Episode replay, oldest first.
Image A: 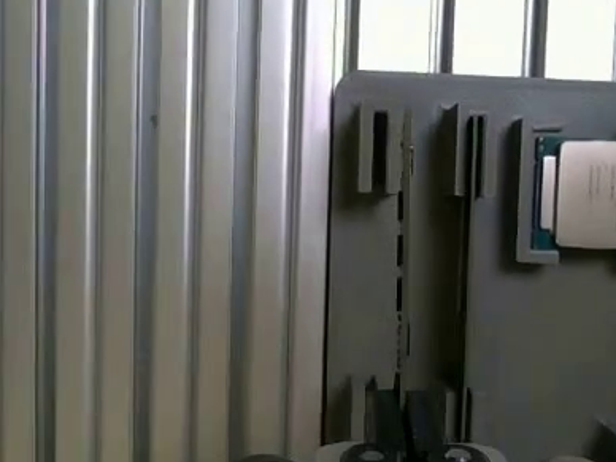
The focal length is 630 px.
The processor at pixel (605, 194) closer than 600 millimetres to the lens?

yes

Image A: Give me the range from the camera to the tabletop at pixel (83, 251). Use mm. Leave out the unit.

264

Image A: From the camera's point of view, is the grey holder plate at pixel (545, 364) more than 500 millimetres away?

no

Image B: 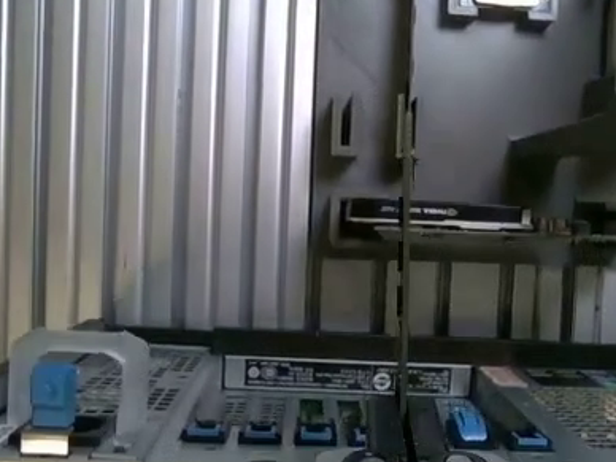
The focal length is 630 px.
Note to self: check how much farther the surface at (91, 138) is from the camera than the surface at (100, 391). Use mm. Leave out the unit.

104

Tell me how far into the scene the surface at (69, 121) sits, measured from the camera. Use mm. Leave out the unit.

371

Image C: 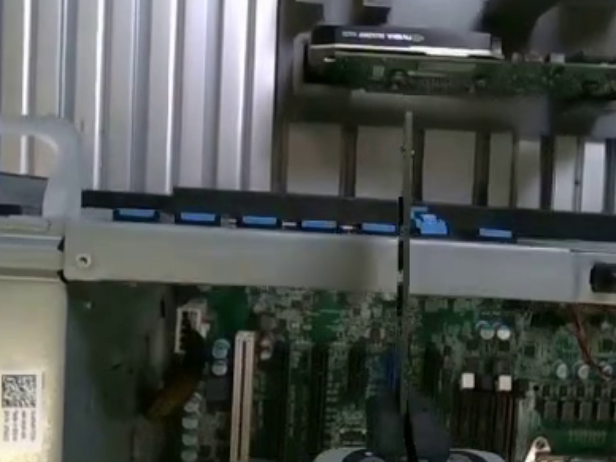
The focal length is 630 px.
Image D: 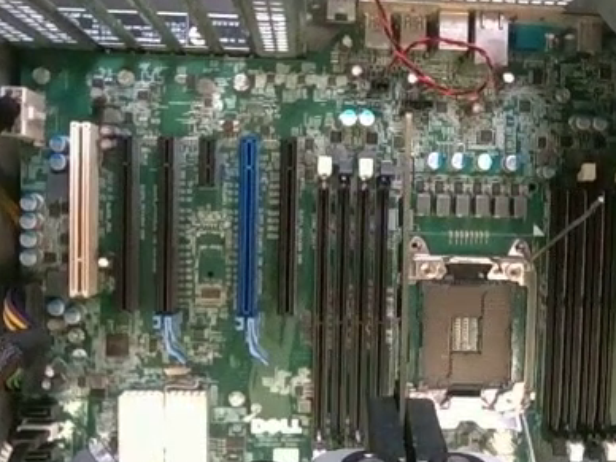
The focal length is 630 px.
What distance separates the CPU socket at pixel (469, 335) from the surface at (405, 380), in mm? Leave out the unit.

42

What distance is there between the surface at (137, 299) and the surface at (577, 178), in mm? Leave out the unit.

241

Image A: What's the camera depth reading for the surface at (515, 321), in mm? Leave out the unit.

255

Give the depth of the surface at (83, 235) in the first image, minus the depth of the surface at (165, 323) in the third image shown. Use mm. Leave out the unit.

-78

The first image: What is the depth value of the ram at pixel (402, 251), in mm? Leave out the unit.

255

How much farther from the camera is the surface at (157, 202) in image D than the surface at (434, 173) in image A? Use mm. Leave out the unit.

77

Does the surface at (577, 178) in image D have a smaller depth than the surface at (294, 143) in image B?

yes

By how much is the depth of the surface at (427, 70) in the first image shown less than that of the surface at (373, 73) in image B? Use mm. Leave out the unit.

108

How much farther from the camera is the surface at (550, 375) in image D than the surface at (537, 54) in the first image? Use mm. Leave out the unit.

73

